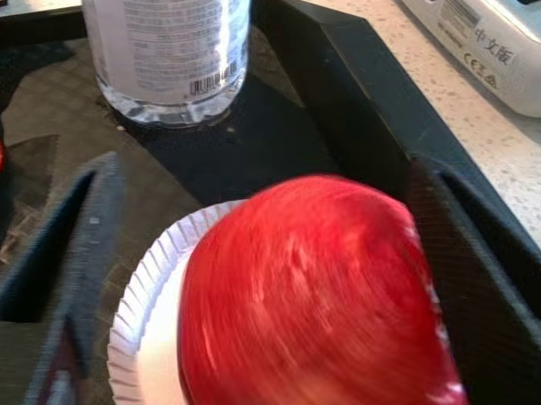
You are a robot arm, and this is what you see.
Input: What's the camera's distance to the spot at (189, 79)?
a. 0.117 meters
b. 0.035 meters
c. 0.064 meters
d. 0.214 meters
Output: d
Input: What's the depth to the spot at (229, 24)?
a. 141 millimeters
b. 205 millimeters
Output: b
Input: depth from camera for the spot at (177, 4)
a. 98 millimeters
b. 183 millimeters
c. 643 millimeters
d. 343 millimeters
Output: b
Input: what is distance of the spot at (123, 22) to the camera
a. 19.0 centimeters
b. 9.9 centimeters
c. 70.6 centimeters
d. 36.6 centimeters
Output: a
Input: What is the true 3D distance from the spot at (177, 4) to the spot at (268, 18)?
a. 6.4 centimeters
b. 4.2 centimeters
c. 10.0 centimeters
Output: c
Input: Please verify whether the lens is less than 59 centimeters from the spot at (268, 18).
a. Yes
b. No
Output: a
